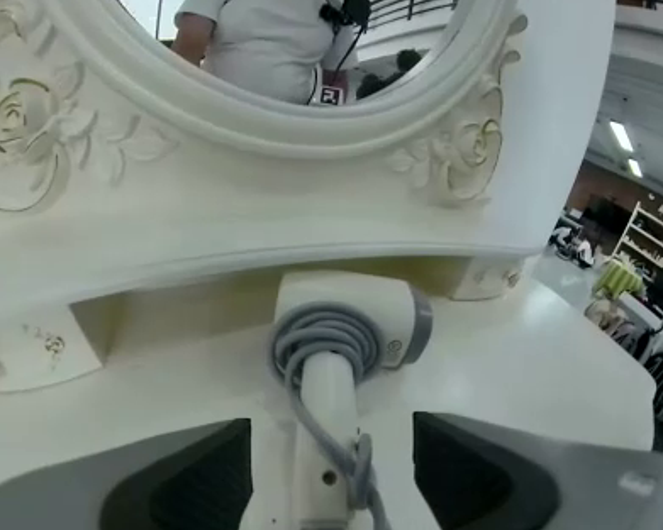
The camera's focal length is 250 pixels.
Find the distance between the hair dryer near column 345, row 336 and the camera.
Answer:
about 15.4 cm
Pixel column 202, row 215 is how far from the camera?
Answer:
about 21.0 cm
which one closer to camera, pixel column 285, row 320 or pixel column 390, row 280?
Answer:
pixel column 285, row 320
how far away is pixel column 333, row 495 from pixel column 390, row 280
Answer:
about 15.0 cm
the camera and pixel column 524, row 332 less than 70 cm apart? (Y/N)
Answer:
Y
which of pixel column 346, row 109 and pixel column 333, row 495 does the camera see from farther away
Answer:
pixel column 346, row 109
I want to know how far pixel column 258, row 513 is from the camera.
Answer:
about 9.7 cm
